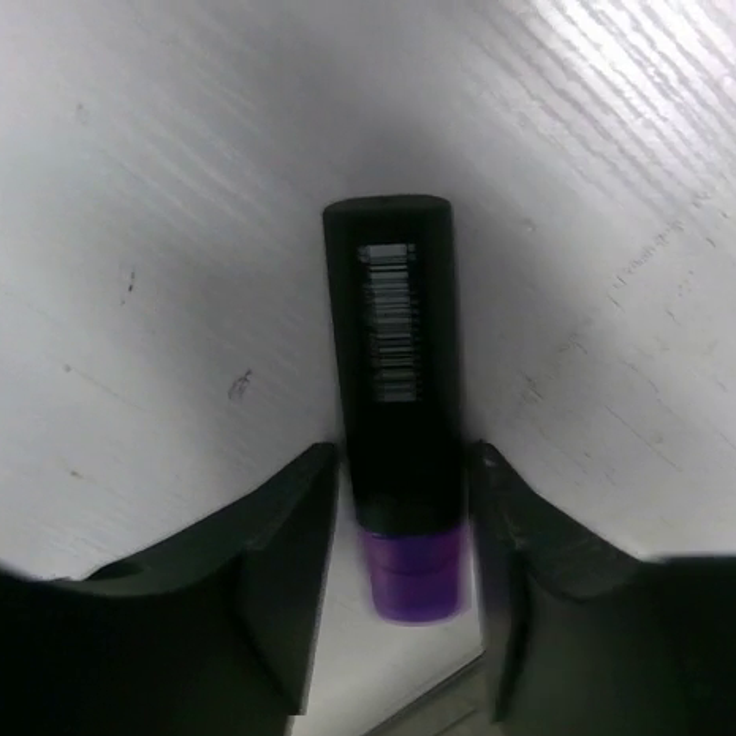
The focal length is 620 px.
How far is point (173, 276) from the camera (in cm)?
12.7
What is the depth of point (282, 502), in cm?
11.2
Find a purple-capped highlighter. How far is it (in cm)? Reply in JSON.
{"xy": [391, 265], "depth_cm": 11.1}
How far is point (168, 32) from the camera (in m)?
0.103
